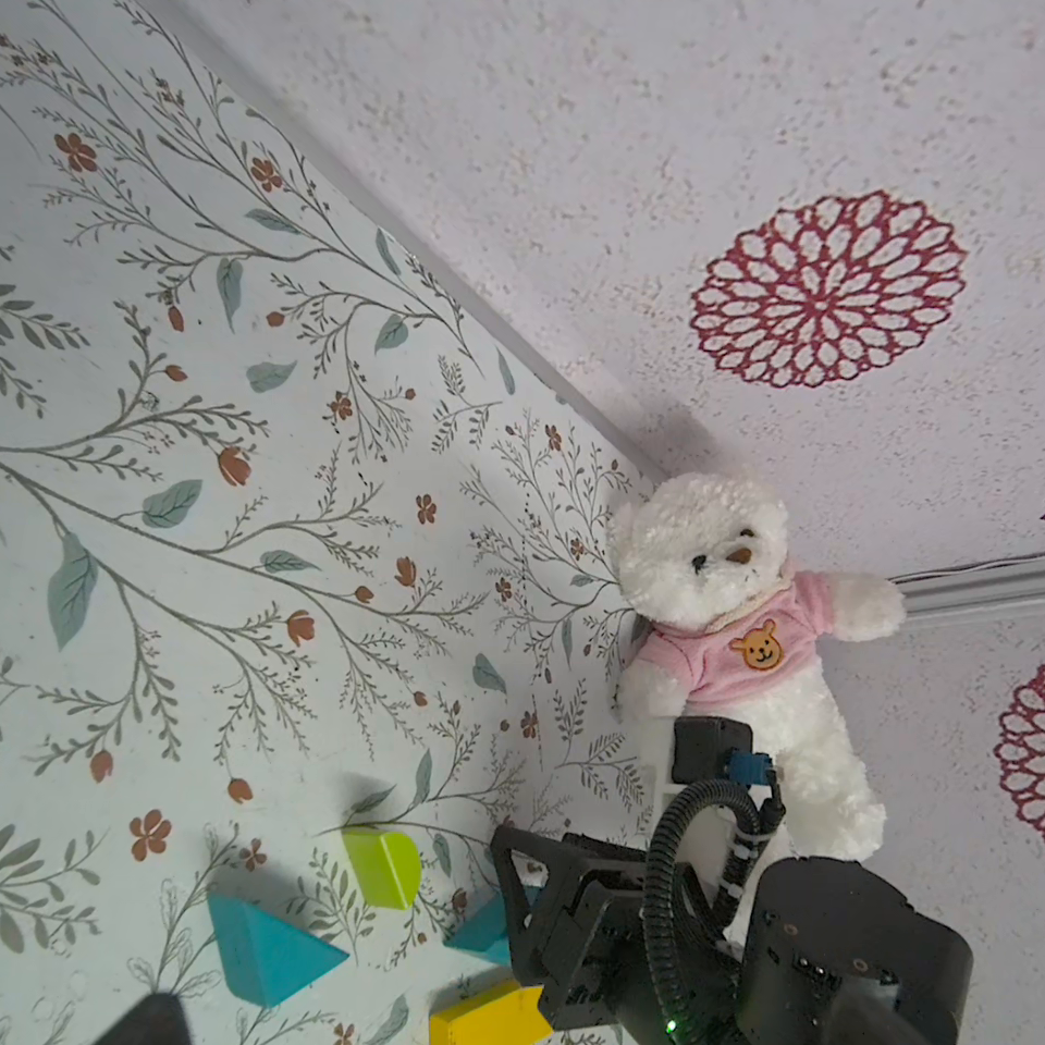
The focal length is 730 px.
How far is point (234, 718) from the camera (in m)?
0.314
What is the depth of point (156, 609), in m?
0.297
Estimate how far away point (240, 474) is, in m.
0.335
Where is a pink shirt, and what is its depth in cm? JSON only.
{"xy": [732, 663], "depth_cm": 53.9}
